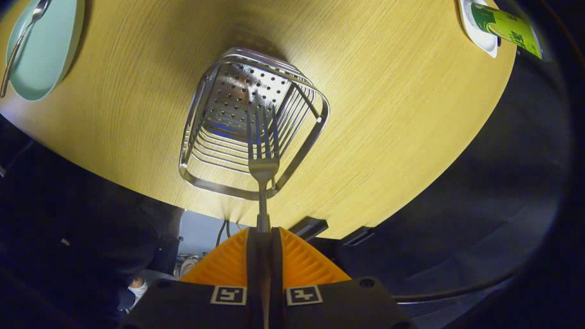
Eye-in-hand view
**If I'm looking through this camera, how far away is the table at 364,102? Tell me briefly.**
Estimated at 8.8 inches.

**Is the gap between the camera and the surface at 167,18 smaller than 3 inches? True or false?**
false

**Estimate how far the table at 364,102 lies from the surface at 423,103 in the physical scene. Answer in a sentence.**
The distance is about 3.9 inches.

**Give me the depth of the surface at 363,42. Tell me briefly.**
Estimated at 6.8 inches.

